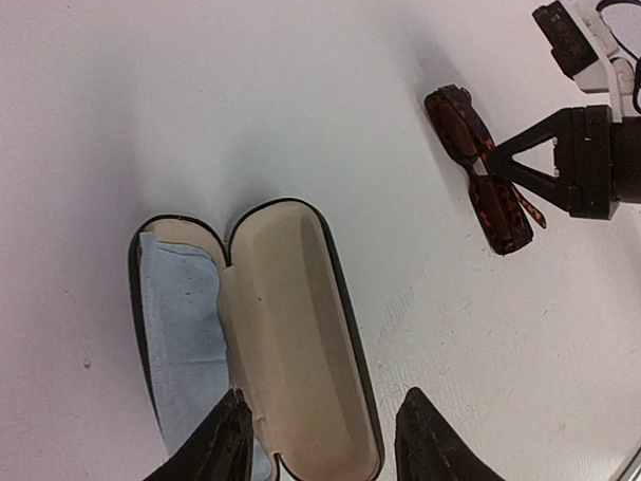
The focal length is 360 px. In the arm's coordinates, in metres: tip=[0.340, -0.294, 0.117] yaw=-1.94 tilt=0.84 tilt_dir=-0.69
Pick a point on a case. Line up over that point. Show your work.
Case: at (297, 364)
Spot straight below the gripper: (267, 377)
Offset right in the picture ≈ 0.016 m
Offset up in the picture ≈ 0.007 m
Picture right, in the arm's axes = (cos(yaw), sin(yaw)) = (cos(-1.94), sin(-1.94)) = (-0.361, -0.933)
Picture up, in the arm's axes = (-sin(yaw), cos(yaw)) = (0.933, -0.361)
Move = offset right * picture right + offset up * picture up = 0.016 * (-0.361, -0.933) + 0.007 * (0.933, -0.361) = (0.001, -0.017) m
Goal = tip + move = (0.340, -0.294) + (0.001, -0.017) = (0.341, -0.311) m
Length of the move = sqrt(0.001^2 + (-0.017)^2) = 0.017 m
Lined up to begin with (within 0.02 m)? 0.017 < 0.02, so yes
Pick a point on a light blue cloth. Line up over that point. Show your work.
Light blue cloth: at (180, 274)
Spot straight below the gripper: (267, 377)
Offset right in the picture ≈ -0.049 m
Offset up in the picture ≈ 0.052 m
Picture right, in the arm's axes = (cos(yaw), sin(yaw)) = (cos(-1.94), sin(-1.94)) = (-0.361, -0.933)
Picture up, in the arm's axes = (-sin(yaw), cos(yaw)) = (0.933, -0.361)
Move = offset right * picture right + offset up * picture up = -0.049 * (-0.361, -0.933) + 0.052 * (0.933, -0.361) = (0.066, 0.027) m
Goal = tip + move = (0.340, -0.294) + (0.066, 0.027) = (0.406, -0.267) m
Length of the move = sqrt(0.066^2 + 0.027^2) = 0.071 m
Lined up to begin with (within 0.02 m)? 0.071 >= 0.02, so no
